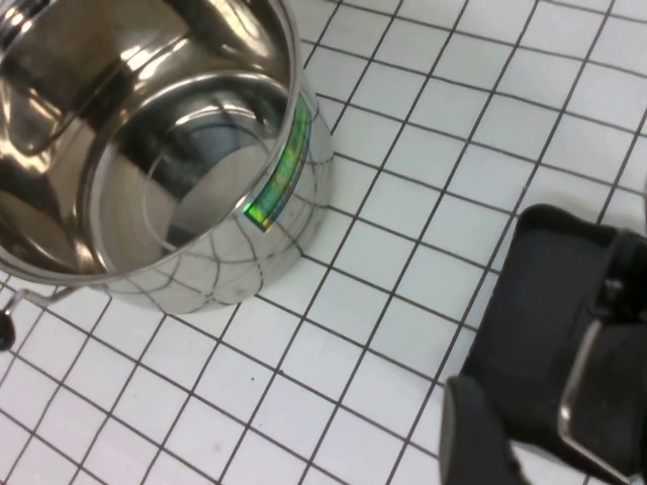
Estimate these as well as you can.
Prompt: Please compare point <60, 150> and the tray at <566, 284> and say which is nearer to the camera.
Response: The tray at <566, 284>

Prompt: Need depth of point <632, 238> from the camera. Measure in inches. A rough figure will do. Say it as you would aloud.
Response: Fourteen inches

Prompt: What's the as-the-crow-flies distance from point <44, 112> to the tray at <566, 284>? Measure in inches. A rough figure will do. Say it as you would aloud.
Response: Fourteen inches

Prompt: Along the viewing direction, how far away is point <168, 461>? Measure in inches. A rough figure will do. Say it as you would aloud.
Response: Sixteen inches

Prompt: What's the distance to point <389, 44> from the camera position? Measure in inches. A rough figure will do. Say it as you would aloud.
Response: Nineteen inches

Prompt: Would you say point <81, 134> or point <519, 332> is farther from the camera?
Response: Point <81, 134>

Prompt: From point <519, 332>, how far is point <168, 461>? Measure in inches. A rough figure will do. Say it as you would aloud.
Response: Ten inches

